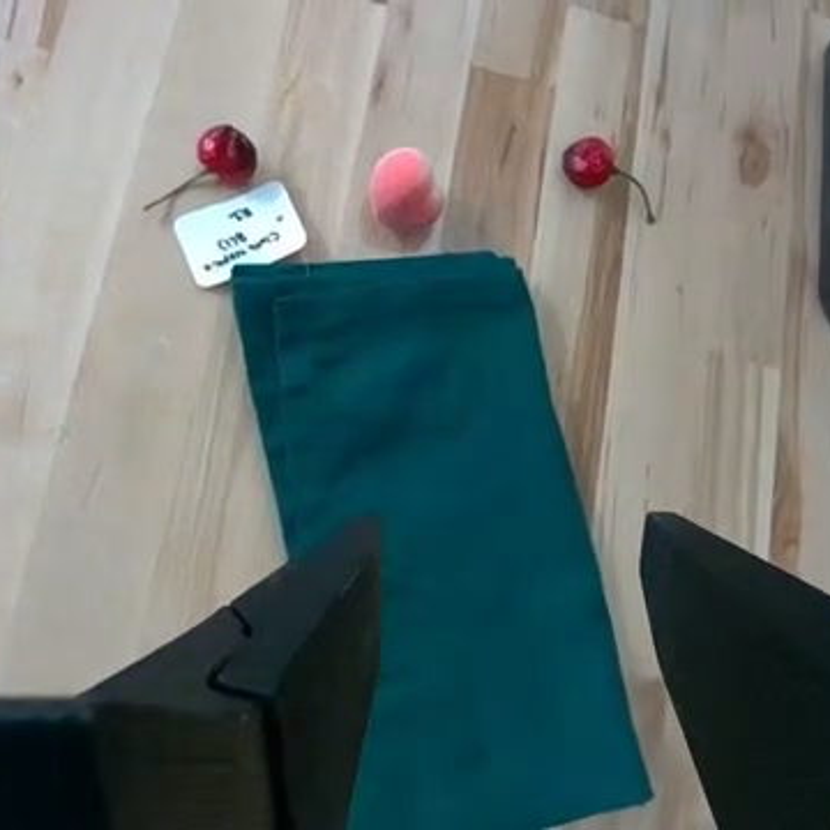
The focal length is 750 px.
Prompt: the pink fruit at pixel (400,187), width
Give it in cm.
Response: 2.9 cm.

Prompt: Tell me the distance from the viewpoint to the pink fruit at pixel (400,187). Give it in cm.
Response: 31.4 cm.

